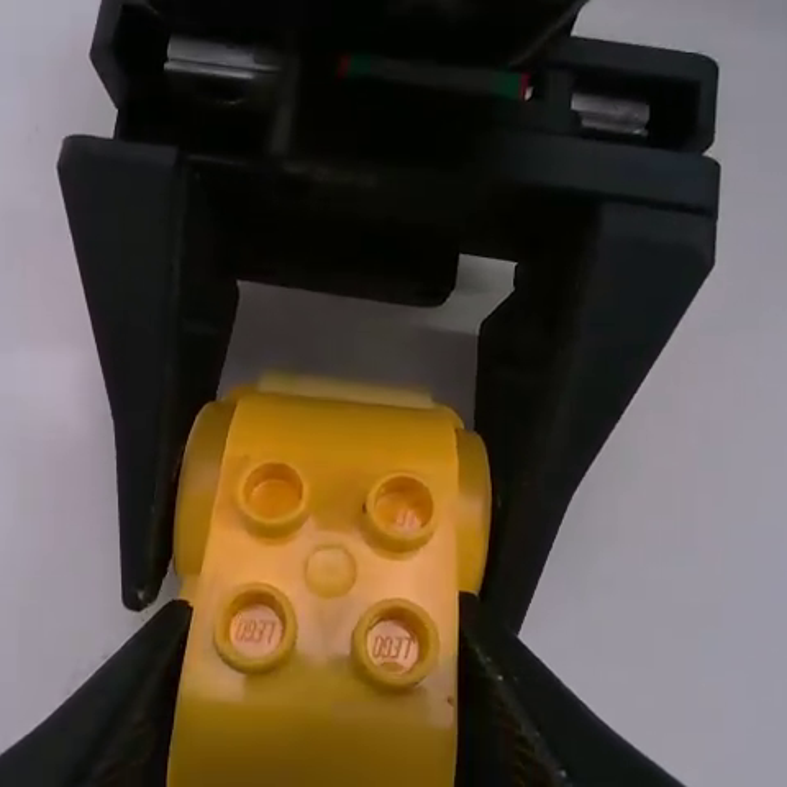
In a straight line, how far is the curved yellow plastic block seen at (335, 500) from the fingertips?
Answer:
23 millimetres
